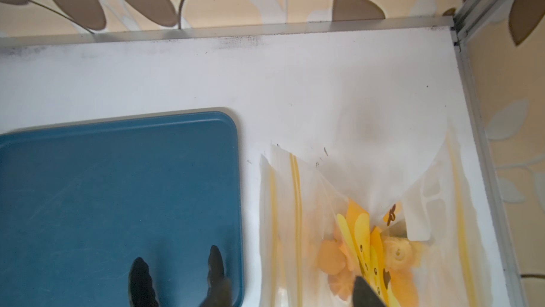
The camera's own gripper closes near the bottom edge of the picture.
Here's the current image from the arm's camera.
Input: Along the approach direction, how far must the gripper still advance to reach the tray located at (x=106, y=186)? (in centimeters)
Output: Roughly 19 cm
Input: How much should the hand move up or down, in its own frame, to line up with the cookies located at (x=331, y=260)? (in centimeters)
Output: Down: 12 cm
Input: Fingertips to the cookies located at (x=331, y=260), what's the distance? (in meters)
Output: Roughly 0.18 m
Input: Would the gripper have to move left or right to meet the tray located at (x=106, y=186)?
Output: Left
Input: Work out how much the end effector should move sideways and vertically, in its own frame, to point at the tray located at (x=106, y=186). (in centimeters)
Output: Left: 27 cm and down: 5 cm
